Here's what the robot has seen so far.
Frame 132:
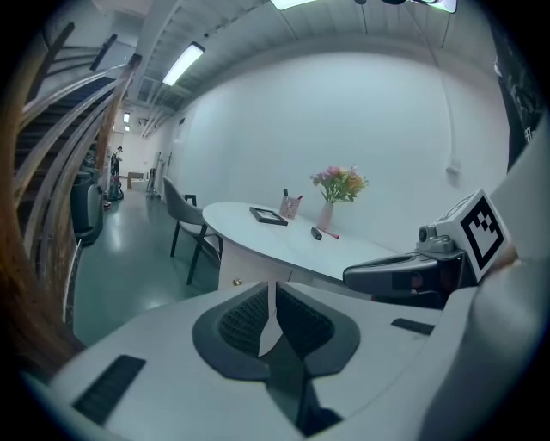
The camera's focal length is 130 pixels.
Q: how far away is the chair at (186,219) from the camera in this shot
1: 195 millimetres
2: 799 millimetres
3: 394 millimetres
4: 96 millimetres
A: 2: 799 millimetres
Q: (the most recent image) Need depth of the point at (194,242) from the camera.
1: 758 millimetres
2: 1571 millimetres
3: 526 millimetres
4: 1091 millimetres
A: 2: 1571 millimetres
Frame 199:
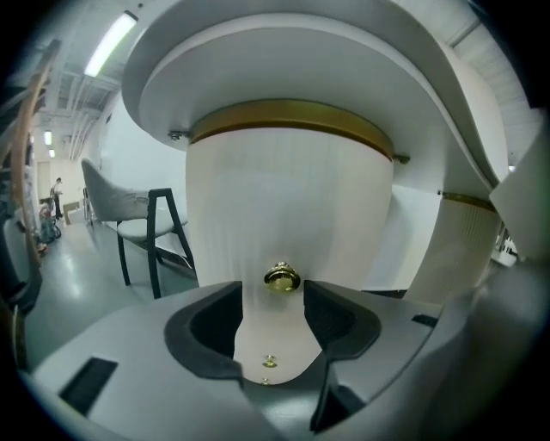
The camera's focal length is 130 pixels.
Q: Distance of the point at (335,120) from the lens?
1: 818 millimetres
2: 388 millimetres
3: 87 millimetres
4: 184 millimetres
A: 3: 87 millimetres
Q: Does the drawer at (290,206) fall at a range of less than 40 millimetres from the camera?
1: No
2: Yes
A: 1: No
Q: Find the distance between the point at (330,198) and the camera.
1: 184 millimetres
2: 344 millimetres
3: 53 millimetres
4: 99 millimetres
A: 4: 99 millimetres
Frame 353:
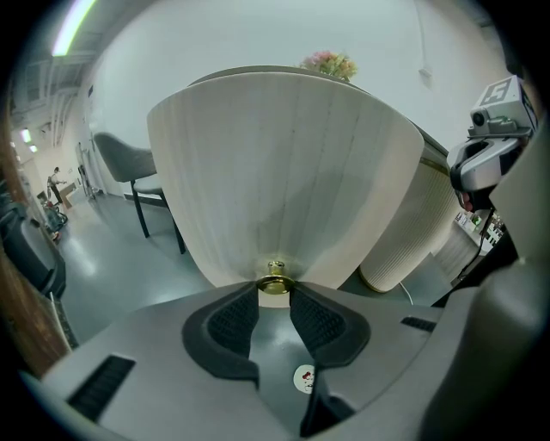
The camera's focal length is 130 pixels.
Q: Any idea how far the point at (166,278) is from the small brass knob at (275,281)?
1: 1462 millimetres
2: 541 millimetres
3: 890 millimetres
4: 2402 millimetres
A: 3: 890 millimetres
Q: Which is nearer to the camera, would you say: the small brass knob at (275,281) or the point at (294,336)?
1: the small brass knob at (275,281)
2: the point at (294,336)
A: 1: the small brass knob at (275,281)
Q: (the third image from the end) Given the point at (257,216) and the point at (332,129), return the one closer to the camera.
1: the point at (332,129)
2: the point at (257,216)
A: 2: the point at (257,216)
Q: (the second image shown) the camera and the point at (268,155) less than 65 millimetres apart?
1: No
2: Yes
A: 1: No
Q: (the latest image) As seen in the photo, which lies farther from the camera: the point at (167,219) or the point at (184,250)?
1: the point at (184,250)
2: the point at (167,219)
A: 2: the point at (167,219)
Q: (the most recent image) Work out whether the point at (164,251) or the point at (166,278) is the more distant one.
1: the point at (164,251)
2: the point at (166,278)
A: 1: the point at (164,251)
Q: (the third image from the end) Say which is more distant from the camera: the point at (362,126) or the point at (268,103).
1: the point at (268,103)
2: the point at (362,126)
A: 1: the point at (268,103)
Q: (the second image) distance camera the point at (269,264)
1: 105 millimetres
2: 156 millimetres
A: 1: 105 millimetres
